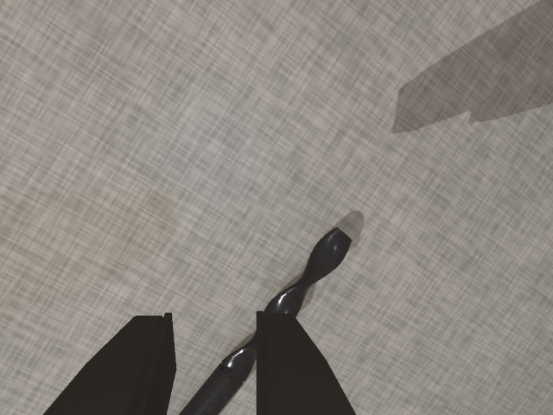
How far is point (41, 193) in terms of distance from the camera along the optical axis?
0.185m

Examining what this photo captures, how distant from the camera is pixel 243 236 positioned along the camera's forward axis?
210 mm

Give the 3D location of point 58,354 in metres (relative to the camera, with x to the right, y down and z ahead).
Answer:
(-0.086, 0.057, 0.199)

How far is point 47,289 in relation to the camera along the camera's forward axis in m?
0.193

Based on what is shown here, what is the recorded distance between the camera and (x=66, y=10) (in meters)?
0.175

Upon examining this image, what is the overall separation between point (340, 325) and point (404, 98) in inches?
4.04

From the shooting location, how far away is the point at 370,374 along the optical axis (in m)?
0.241

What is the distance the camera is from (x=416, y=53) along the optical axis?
0.214 metres

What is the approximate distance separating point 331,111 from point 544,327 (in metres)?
0.161

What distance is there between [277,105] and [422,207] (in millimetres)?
81

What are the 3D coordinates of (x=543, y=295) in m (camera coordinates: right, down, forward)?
(0.133, 0.044, 0.259)

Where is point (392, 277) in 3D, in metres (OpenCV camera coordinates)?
(0.052, 0.032, 0.233)

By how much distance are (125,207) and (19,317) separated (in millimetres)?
58

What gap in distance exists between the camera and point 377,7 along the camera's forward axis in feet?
0.673

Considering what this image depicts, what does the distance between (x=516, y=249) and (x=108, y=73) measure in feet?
0.653

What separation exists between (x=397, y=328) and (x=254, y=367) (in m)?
0.069

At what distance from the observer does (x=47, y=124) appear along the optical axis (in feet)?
0.594

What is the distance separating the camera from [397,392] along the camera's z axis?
0.811 ft
